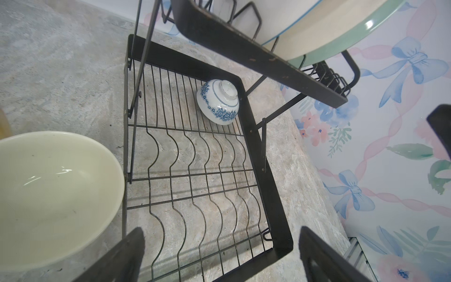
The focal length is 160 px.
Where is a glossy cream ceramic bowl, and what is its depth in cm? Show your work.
Position in the image: (218, 102)
Opposite edges: (197, 102), (238, 102)
Size in pixels = 238 - 197 = 41 px
Real size ≈ 9.8 cm
Distance from the camera = focal length · real size / size in pixels = 160 · 9.8 / 41 = 38.2 cm
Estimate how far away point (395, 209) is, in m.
0.502
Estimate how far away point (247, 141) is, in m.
0.414
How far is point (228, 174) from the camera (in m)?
0.371
